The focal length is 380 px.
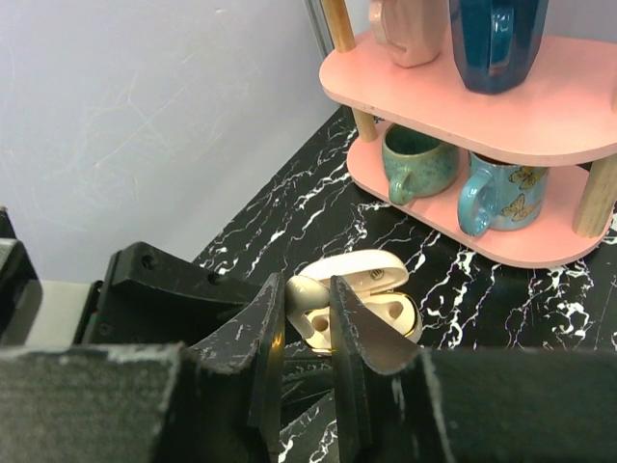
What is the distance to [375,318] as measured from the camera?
9.9 cm

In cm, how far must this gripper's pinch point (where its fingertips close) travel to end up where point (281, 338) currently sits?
3.4

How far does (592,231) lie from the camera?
1.379 ft

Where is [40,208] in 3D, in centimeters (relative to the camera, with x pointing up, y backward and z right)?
(3.6, -50.6, -36.9)

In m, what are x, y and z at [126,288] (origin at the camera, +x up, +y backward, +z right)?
(-0.023, -0.164, -0.081)

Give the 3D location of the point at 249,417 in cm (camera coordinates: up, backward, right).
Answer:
(-3.0, -6.2, -1.0)

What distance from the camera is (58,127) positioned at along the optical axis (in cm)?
48.9

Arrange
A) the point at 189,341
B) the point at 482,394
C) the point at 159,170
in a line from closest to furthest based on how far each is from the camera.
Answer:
1. the point at 482,394
2. the point at 189,341
3. the point at 159,170

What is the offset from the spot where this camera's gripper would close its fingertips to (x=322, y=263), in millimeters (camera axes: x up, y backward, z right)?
(7, -20, 6)

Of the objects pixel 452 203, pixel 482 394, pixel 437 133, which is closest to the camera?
pixel 482 394

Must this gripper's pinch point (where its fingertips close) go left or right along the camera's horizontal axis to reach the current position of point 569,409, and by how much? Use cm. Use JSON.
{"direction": "right", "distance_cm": 2.3}

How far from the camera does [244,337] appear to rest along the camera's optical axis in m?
0.086

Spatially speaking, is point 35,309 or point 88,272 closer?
point 35,309

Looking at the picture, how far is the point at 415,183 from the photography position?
506mm

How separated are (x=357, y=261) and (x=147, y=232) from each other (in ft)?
1.821

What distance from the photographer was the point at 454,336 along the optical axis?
1.452 ft

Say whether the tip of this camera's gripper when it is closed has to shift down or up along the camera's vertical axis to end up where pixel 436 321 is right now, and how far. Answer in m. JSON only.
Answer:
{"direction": "down", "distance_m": 0.086}

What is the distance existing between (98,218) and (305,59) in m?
0.481

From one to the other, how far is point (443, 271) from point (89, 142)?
0.517 meters

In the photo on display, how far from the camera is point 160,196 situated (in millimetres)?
626

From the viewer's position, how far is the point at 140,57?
529 mm

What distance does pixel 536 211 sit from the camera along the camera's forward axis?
1.463ft

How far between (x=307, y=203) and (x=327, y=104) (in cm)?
28.4

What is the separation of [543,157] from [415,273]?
9.06 inches

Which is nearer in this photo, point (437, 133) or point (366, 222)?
point (437, 133)

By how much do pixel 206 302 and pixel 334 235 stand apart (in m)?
0.427
